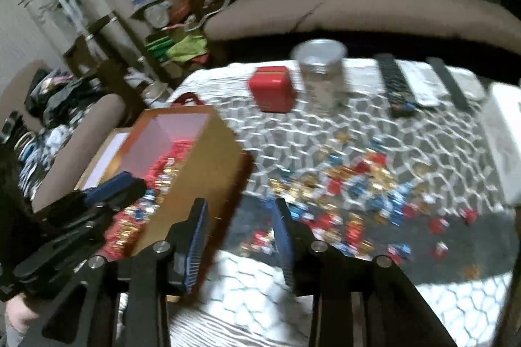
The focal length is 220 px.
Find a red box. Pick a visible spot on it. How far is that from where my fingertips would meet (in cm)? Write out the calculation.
Where the fingertips would meet: pixel (239, 210), depth ≈ 12.9 cm
Red box: pixel (271, 88), depth ≈ 37.3 cm
Forward = object depth - fingertip depth = 37.3 - 12.9 = 24.4 cm
Right of the fingertips ≈ 5.9 cm
Down from the fingertips ≈ -14.2 cm
Straight-line distance = sqrt(forward^2 + right^2 + down^2) = sqrt(24.4^2 + 5.9^2 + (-14.2)^2) = 28.8 cm
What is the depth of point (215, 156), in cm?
27.6
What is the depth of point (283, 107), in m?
0.401
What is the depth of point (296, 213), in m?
0.269
